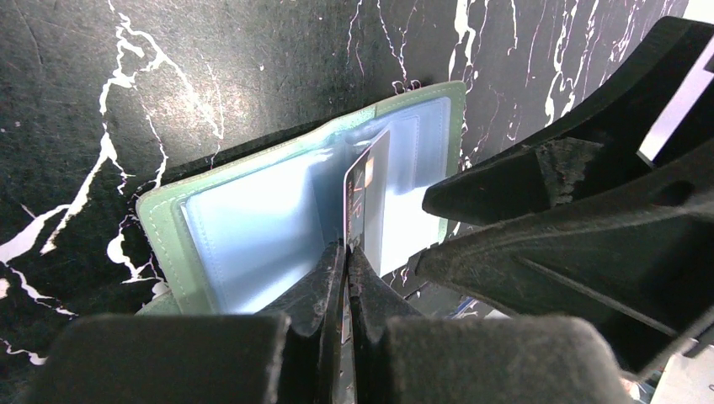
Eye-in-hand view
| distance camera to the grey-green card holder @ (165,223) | 11.2 cm |
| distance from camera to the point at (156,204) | 10.9 cm |
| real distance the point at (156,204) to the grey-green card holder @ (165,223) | 0.7 cm |
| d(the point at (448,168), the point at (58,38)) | 17.5 cm |
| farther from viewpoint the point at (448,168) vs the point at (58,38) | The point at (448,168) |
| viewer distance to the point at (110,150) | 9.9 cm |
